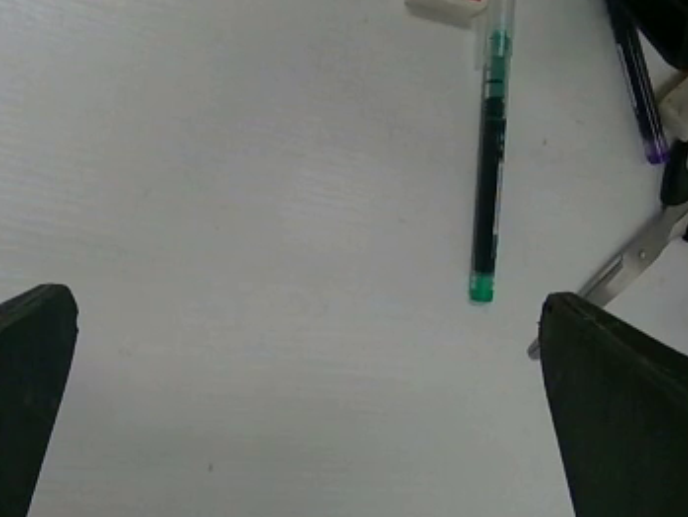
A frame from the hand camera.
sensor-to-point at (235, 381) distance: 29.6 cm
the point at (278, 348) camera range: 30.1 cm
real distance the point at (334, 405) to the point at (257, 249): 7.1 cm
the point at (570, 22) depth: 33.1 cm
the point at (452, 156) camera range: 31.8 cm
